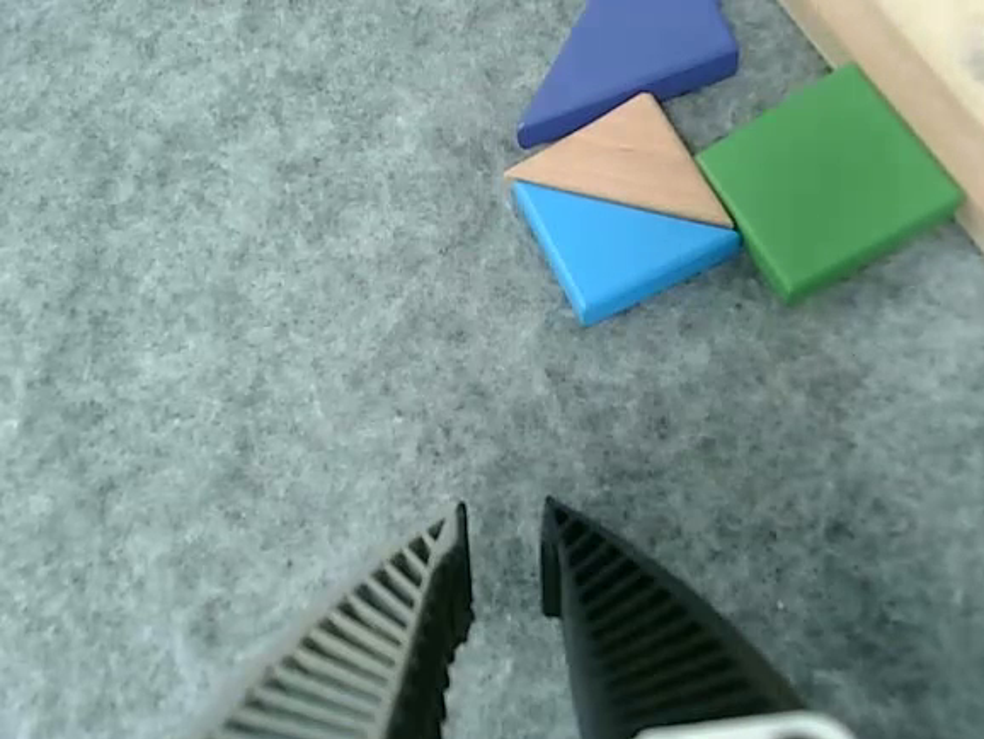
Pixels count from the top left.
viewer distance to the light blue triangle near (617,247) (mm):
151
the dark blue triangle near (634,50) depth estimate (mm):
162
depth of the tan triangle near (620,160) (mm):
155
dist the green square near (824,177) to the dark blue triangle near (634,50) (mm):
49
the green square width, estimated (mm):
37
